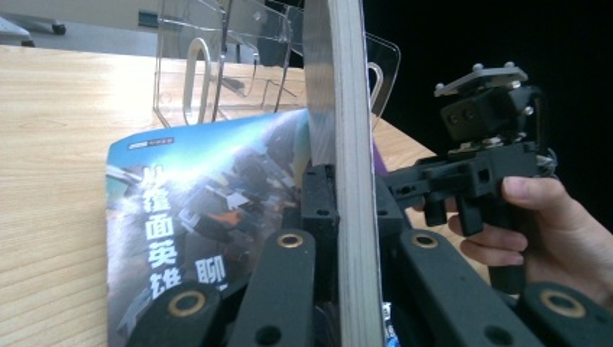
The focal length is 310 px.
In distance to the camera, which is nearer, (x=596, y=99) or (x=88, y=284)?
(x=88, y=284)

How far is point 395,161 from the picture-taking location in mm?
473

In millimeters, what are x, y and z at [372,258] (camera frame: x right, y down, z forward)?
(15, 19, 70)

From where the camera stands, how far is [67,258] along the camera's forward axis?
191 mm

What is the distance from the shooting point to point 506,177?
0.202 meters

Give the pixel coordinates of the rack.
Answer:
(217, 65)

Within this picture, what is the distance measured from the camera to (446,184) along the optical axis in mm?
199

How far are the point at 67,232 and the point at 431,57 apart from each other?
88.6 cm

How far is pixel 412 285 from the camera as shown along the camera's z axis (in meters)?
0.063

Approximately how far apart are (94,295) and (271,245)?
16.5 centimetres

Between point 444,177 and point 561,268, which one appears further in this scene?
point 561,268

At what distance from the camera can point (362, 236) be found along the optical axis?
7.1 centimetres

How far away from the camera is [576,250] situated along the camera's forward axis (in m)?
0.208

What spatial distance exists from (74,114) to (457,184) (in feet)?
1.135

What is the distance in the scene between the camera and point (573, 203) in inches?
7.95

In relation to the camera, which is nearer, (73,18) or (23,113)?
(23,113)

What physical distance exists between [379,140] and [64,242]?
0.432 metres

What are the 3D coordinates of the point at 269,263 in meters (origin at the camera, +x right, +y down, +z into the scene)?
(-0.007, 0.019, 0.065)
